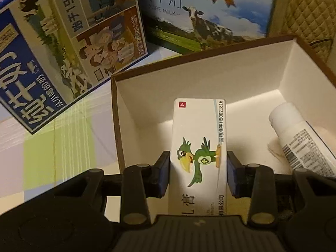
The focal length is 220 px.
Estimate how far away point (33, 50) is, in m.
0.236
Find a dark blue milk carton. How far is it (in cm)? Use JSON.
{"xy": [52, 34], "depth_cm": 24.5}
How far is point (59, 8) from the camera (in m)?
0.231
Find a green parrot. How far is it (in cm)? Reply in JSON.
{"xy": [205, 154], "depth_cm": 14.2}
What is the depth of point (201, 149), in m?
0.143
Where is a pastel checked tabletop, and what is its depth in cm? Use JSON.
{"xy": [29, 151], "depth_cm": 28.8}
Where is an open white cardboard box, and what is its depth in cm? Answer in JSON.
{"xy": [263, 69], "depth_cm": 30.4}
